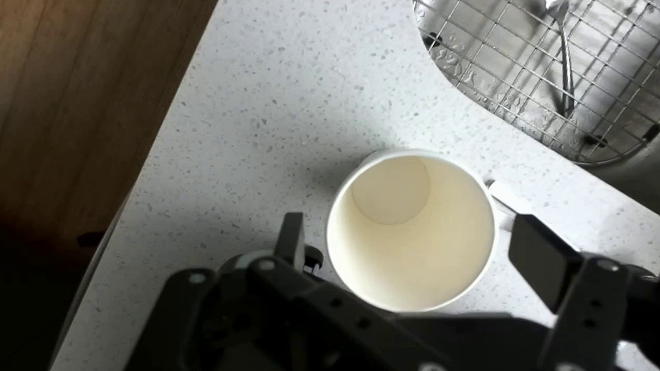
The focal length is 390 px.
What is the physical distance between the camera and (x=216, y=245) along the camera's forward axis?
1.067 ft

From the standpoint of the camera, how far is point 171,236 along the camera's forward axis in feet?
1.069

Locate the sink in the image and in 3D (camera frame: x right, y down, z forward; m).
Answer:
(647, 178), at (0.391, -0.008, 0.471)

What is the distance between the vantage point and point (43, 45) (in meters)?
1.213

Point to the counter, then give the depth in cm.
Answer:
(247,102), 29.6 cm

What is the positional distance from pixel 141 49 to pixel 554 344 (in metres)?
1.373

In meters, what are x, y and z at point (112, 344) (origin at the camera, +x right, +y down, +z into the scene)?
(-0.199, 0.146, 0.355)

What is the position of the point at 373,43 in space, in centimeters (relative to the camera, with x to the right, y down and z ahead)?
(3.2, -10.4, 28.1)

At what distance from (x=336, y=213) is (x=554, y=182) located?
7.53 inches

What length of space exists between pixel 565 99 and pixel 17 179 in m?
1.600

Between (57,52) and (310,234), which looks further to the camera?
(57,52)

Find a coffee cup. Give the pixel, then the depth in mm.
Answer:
(447,244), 238 mm

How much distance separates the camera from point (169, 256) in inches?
12.99

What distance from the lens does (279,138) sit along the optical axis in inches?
11.86

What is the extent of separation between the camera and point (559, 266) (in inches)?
4.95

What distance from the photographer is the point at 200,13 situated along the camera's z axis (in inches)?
46.24

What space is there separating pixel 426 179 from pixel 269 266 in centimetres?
20.6

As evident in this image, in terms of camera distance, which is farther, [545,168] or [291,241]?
[545,168]

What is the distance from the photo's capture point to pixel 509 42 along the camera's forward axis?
48.5 cm

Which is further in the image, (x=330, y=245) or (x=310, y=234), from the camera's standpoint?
(x=310, y=234)
